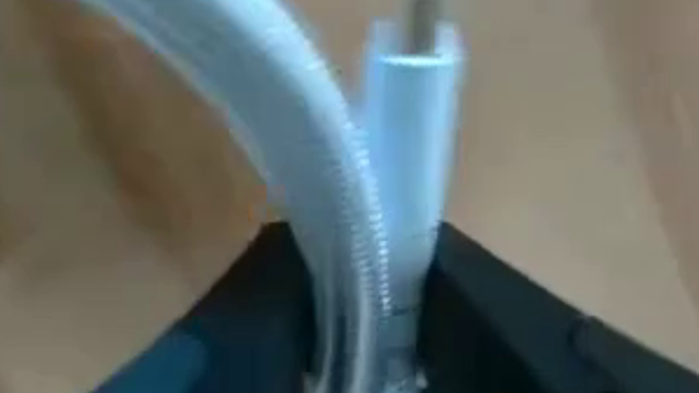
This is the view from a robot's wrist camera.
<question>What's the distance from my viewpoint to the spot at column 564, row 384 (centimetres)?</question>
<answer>It's 6.7 centimetres away.</answer>
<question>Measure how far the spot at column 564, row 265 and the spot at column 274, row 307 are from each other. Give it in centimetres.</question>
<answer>It's about 7.1 centimetres.</answer>
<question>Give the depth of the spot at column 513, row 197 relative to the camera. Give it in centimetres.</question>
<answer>It's roughly 12.8 centimetres from the lens.</answer>
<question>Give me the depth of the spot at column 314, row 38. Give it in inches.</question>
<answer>Its depth is about 4.5 inches.</answer>
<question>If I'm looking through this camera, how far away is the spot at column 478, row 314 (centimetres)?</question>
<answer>About 8.3 centimetres from the camera.</answer>
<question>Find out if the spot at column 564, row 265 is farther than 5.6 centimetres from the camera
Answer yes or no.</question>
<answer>yes</answer>
